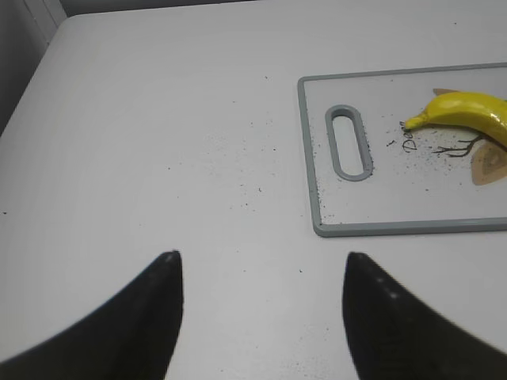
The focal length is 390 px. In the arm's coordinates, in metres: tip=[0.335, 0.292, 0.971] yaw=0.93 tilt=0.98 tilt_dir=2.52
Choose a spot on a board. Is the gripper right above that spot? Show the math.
Board: pixel (396, 210)
Where the gripper would land: below the picture
Offset right in the picture ≈ 0.125 m
Offset up in the picture ≈ 0.150 m
Picture right, in the arm's axes = (cos(yaw), sin(yaw)) = (cos(0.93), sin(0.93)) = (0.598, 0.802)
Picture up, in the arm's axes = (-sin(yaw), cos(yaw)) = (-0.802, 0.598)
Move = offset right × picture right + offset up × picture up = 0.125 × (0.598, 0.802) + 0.150 × (-0.802, 0.598) = (-0.046, 0.190) m
Target = tip + move = (0.335, 0.292) + (-0.046, 0.190) = (0.289, 0.482) m
Distance to move = √((-0.046)² + 0.190²) = 0.195 m
Lined up (within 0.02 m)? 0.195 ≥ 0.02, so no
